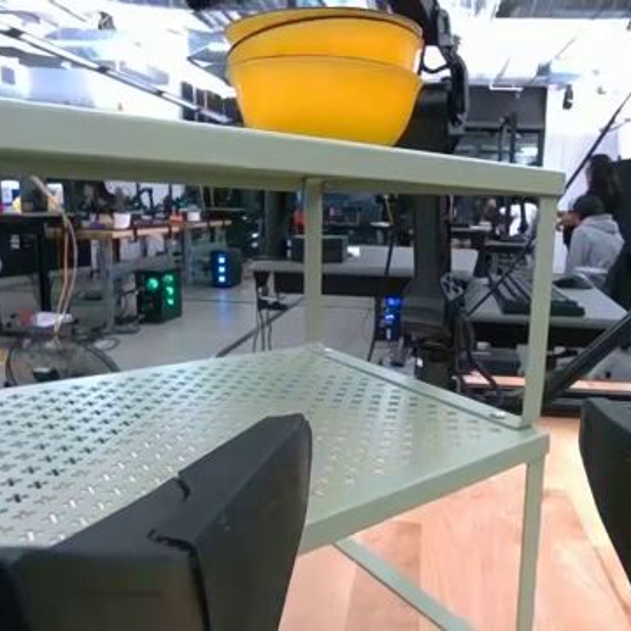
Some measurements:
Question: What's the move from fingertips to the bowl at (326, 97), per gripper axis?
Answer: The move that takes the tool tip to the bowl at (326, 97), in its own frame, is 4.5 cm left, 6.5 cm up and 23.8 cm forward.

